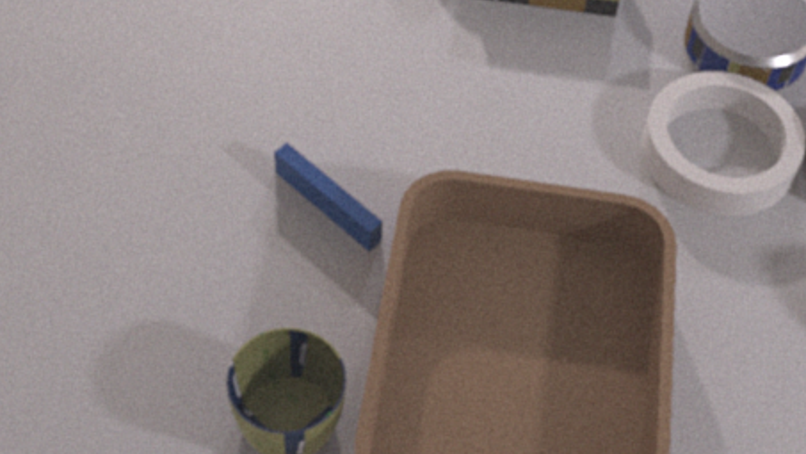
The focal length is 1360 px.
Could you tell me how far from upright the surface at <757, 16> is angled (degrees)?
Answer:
around 90°
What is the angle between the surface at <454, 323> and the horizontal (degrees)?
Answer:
around 0°
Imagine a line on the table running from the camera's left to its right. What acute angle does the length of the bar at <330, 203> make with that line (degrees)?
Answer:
around 44°
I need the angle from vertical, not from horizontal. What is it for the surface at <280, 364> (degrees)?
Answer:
around 11°
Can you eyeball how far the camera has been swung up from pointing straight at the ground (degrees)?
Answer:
around 35°
